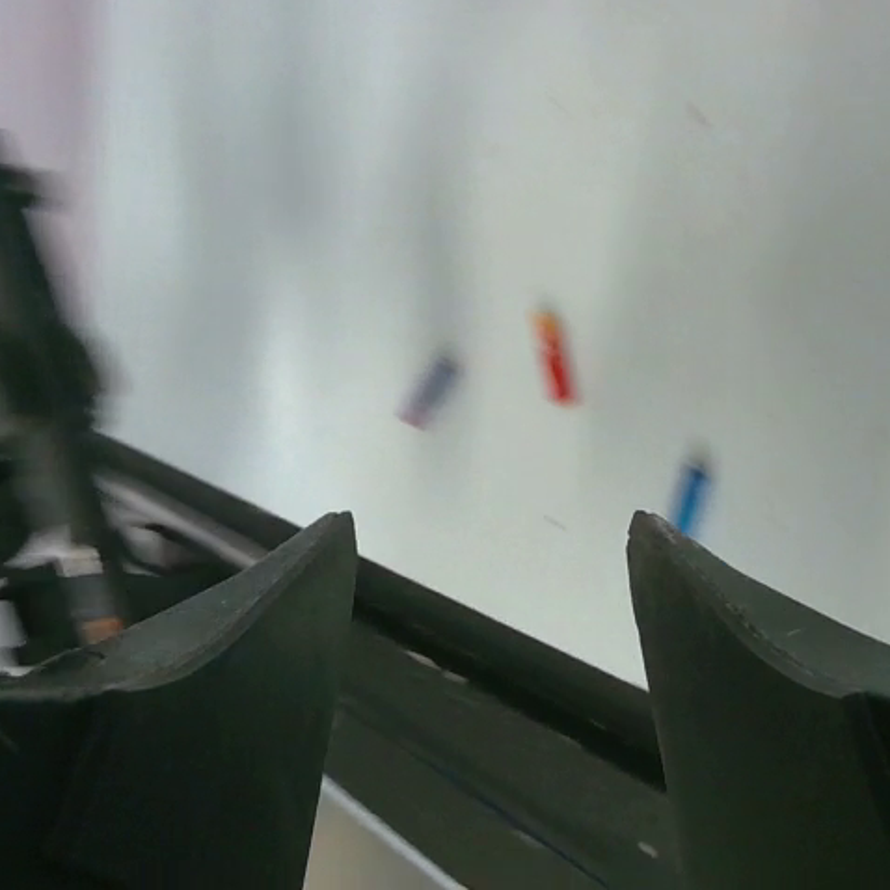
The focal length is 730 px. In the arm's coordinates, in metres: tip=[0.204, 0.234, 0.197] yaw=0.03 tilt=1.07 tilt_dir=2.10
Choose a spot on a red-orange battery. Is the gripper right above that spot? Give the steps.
Red-orange battery: pixel (552, 356)
Spot straight below the gripper: (799, 484)
Error right in the image: about -0.109 m
Error up in the image: about 0.056 m
Image right, in the arm's axes = (cos(yaw), sin(yaw)) = (cos(0.03), sin(0.03)) = (1.000, 0.030)
Image up, in the arm's axes = (-sin(yaw), cos(yaw)) = (-0.030, 1.000)
Move = error right * image right + error up * image up = -0.109 * (1.000, 0.030) + 0.056 * (-0.030, 1.000) = (-0.111, 0.053) m
Target = tip + move = (0.204, 0.234) + (-0.111, 0.053) = (0.093, 0.287) m
Length of the move = sqrt((-0.111)^2 + 0.053^2) = 0.123 m
Lined up (within 0.02 m)? 0.123 >= 0.02, so no
